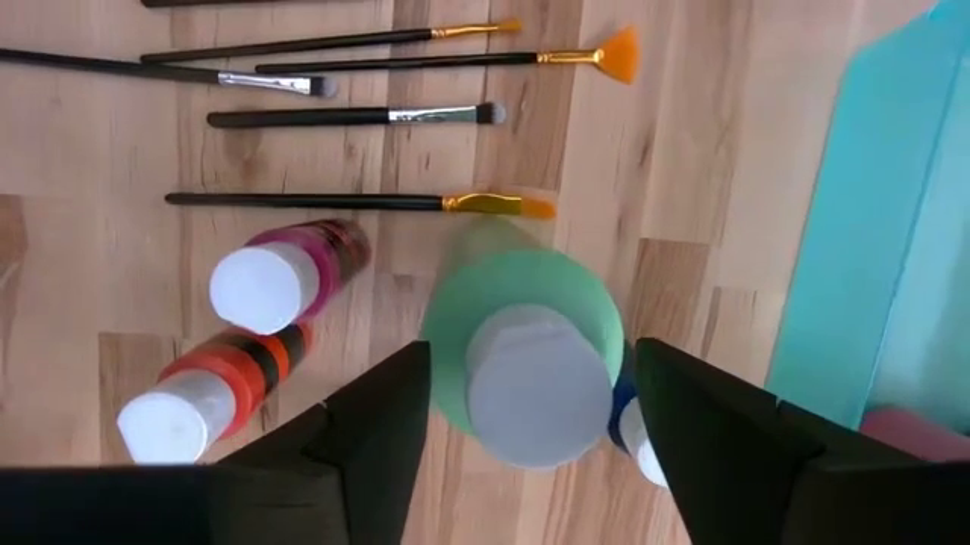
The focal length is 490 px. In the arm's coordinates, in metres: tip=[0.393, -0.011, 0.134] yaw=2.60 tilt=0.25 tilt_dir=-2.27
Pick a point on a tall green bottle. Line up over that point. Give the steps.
Tall green bottle: pixel (522, 356)
Going straight down, the gripper lands at: (542, 356)
Offset right in the picture ≈ -0.006 m
Offset up in the picture ≈ 0.006 m
Picture right, in the arm's axes = (cos(yaw), sin(yaw)) = (cos(2.60), sin(2.60)) = (-0.857, 0.516)
Picture up, in the arm's axes = (-sin(yaw), cos(yaw)) = (-0.516, -0.857)
Move = offset right · picture right + offset up · picture up = -0.006 · (-0.857, 0.516) + 0.006 · (-0.516, -0.857) = (0.002, -0.008) m
Target = tip + move = (0.393, -0.011) + (0.002, -0.008) = (0.395, -0.019) m
Length of the move = √(0.002² + (-0.008)²) = 0.008 m
Already lined up (within 0.02 m)? 0.008 < 0.02, so yes
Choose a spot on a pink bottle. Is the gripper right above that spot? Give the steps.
Pink bottle: pixel (273, 276)
Going straight down, the gripper lands at: (542, 356)
Offset right in the picture ≈ -0.075 m
Offset up in the picture ≈ 0.013 m
Picture right, in the arm's axes = (cos(yaw), sin(yaw)) = (cos(2.60), sin(2.60)) = (-0.857, 0.516)
Picture up, in the arm's axes = (-sin(yaw), cos(yaw)) = (-0.516, -0.857)
Move = offset right · picture right + offset up · picture up = -0.075 · (-0.857, 0.516) + 0.013 · (-0.516, -0.857) = (0.058, -0.050) m
Target = tip + move = (0.393, -0.011) + (0.058, -0.050) = (0.451, -0.061) m
Length of the move = √(0.058² + (-0.050)²) = 0.077 m
Lined up (within 0.02 m)? 0.077 ≥ 0.02, so no
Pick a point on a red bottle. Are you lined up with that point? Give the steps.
Red bottle: pixel (205, 397)
Going straight down, the gripper lands at: (542, 356)
Offset right in the picture ≈ -0.101 m
Offset up in the picture ≈ -0.027 m
Picture right, in the arm's axes = (cos(yaw), sin(yaw)) = (cos(2.60), sin(2.60)) = (-0.857, 0.516)
Picture up, in the arm's axes = (-sin(yaw), cos(yaw)) = (-0.516, -0.857)
Move = offset right · picture right + offset up · picture up = -0.101 · (-0.857, 0.516) + (-0.027) · (-0.516, -0.857) = (0.100, -0.029) m
Target = tip + move = (0.393, -0.011) + (0.100, -0.029) = (0.493, -0.040) m
Length of the move = √(0.100² + (-0.029)²) = 0.104 m
Lined up (within 0.02 m)? 0.104 ≥ 0.02, so no
